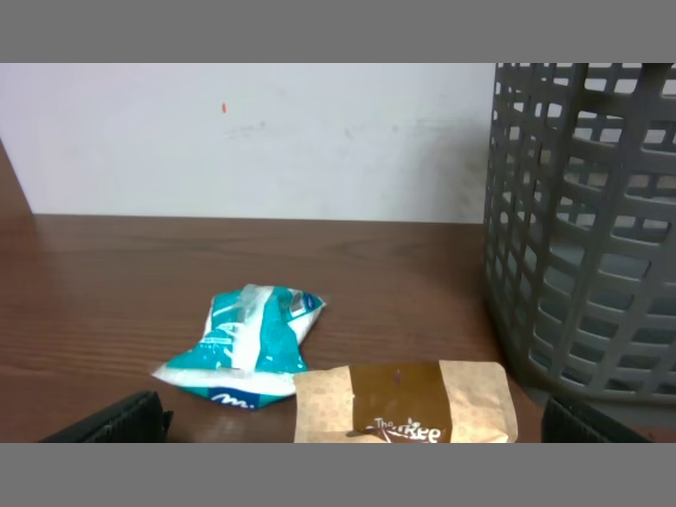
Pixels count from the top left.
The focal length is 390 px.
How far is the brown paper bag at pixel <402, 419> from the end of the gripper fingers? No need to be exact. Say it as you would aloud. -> seven inches
